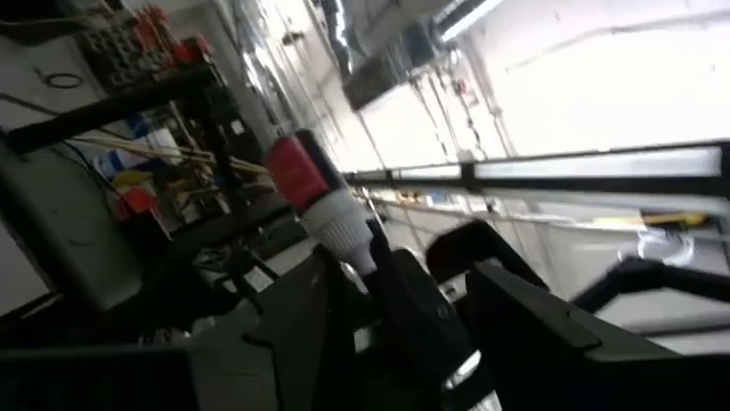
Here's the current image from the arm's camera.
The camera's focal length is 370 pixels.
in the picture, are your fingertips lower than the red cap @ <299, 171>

Yes.

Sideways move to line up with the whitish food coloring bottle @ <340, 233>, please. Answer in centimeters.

Left 1.8 centimeters.

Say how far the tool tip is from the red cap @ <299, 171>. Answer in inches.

1.7 inches.

